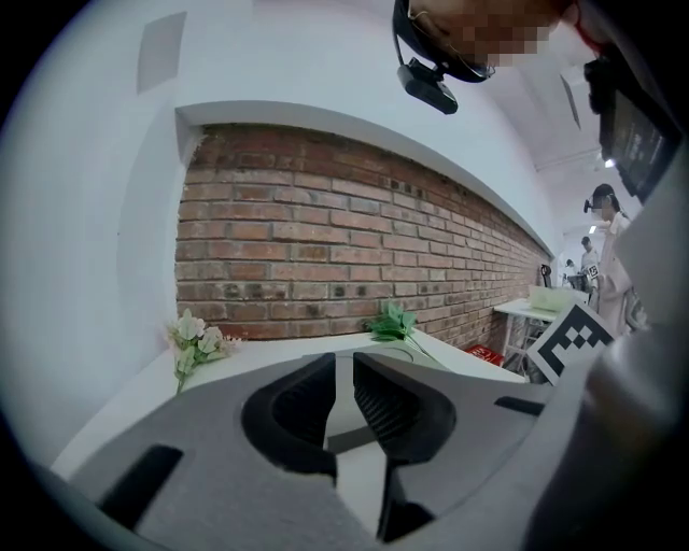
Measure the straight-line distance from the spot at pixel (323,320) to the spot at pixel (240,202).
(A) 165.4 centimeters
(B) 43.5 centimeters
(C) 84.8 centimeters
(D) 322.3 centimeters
(B) 43.5 centimeters

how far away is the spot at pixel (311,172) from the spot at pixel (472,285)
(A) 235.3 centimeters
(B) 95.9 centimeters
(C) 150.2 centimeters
(B) 95.9 centimeters

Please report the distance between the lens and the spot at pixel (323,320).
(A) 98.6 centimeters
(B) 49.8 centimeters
(B) 49.8 centimeters

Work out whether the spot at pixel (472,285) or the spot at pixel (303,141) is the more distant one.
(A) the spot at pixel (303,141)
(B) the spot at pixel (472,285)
(B) the spot at pixel (472,285)

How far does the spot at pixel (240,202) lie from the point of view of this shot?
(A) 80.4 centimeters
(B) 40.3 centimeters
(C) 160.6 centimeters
(B) 40.3 centimeters

